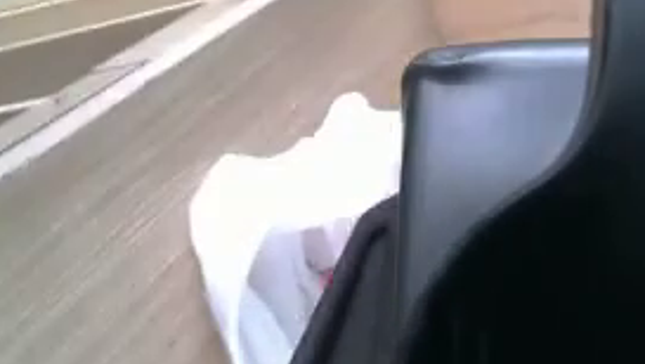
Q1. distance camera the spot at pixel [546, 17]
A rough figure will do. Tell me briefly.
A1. Estimated at 0.77m.

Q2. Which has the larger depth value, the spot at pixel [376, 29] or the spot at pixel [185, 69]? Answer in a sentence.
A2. The spot at pixel [376, 29] is further.

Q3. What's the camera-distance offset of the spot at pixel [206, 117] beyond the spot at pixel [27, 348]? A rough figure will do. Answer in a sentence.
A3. The spot at pixel [206, 117] sits 0.12m further back.

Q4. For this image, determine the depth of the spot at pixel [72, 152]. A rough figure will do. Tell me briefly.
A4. Maybe 0.40m.

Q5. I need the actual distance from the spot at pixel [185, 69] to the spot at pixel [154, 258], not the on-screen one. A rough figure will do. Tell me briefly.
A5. Roughly 0.11m.

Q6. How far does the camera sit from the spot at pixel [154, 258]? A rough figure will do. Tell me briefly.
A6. Close to 0.44m.

